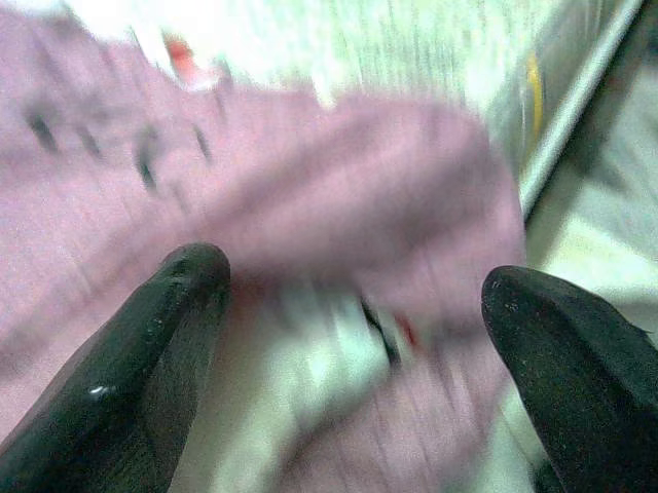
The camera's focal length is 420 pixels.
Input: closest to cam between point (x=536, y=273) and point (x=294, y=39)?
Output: point (x=536, y=273)
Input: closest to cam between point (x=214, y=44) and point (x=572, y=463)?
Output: point (x=572, y=463)
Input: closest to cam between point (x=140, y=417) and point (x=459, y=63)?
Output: point (x=140, y=417)
